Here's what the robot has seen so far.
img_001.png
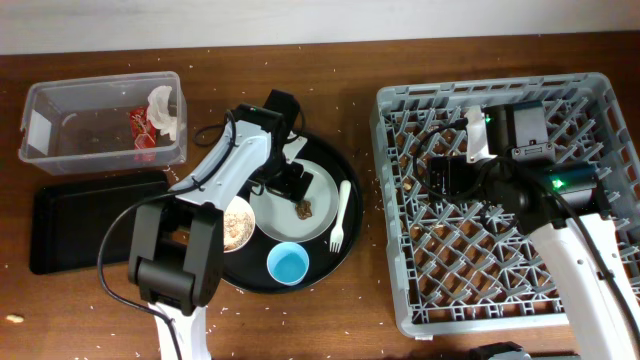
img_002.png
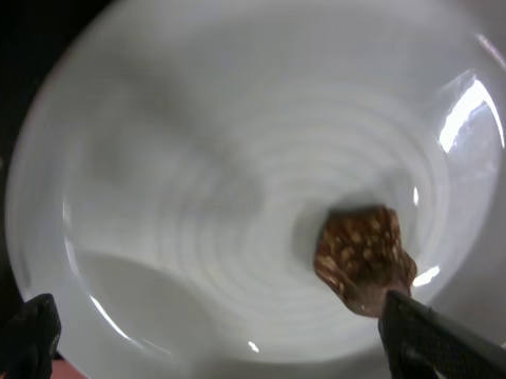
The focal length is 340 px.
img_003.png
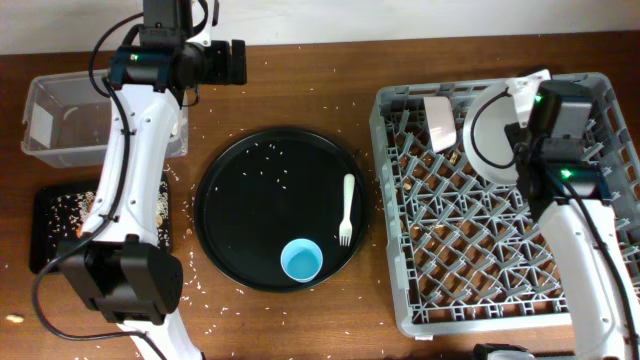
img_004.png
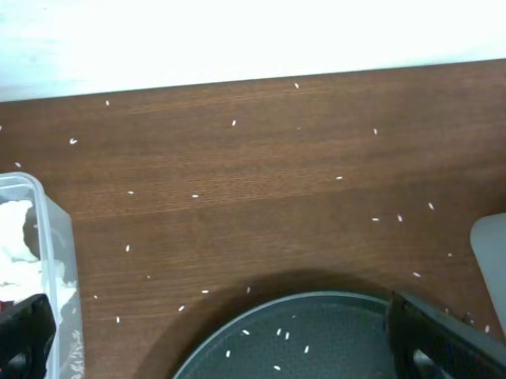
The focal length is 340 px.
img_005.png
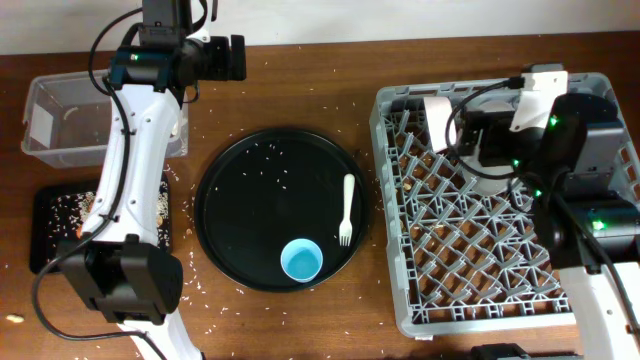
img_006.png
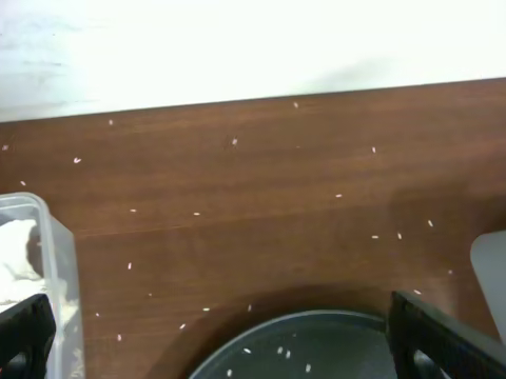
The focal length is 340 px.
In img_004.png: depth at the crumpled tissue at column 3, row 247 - 0.30 meters
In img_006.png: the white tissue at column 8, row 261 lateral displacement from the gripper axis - 0.19 meters to the left
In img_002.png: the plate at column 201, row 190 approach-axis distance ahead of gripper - 0.03 meters
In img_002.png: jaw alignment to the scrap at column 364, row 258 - 0.05 meters to the right, 0.00 meters up
